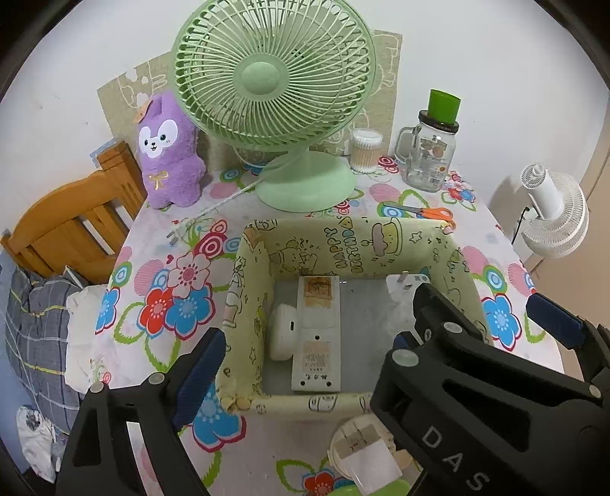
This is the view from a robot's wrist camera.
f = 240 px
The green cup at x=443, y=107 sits 10.0 inches from the camera.
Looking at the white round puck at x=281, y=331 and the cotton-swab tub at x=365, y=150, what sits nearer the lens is the white round puck.
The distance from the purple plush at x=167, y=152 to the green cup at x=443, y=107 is 17.8 inches.
